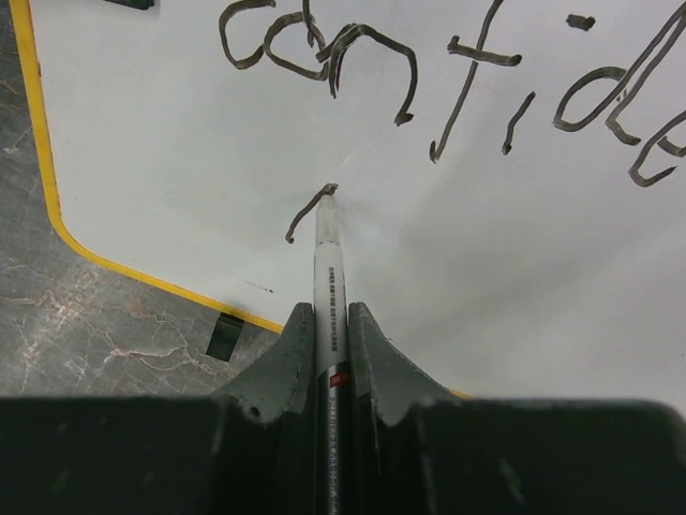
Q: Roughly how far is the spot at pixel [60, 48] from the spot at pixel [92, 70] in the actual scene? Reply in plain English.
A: Taking depth into account, the spot at pixel [60, 48] and the spot at pixel [92, 70] are 1.2 centimeters apart.
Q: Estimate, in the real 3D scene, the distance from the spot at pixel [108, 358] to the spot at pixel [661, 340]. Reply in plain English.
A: The distance from the spot at pixel [108, 358] to the spot at pixel [661, 340] is 27.4 centimeters.
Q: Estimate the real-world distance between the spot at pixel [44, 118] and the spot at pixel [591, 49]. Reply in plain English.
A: A string stretched from the spot at pixel [44, 118] to the spot at pixel [591, 49] would measure 19.3 centimeters.
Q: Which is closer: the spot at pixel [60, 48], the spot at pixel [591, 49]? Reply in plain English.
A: Between the spot at pixel [60, 48] and the spot at pixel [591, 49], the lens is nearest to the spot at pixel [591, 49].
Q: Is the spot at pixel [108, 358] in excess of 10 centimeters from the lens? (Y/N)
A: Y
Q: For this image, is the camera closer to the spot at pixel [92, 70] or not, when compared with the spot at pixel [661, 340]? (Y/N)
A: Y
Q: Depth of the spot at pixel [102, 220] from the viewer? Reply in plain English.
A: The picture puts the spot at pixel [102, 220] at a depth of 21.4 centimeters.
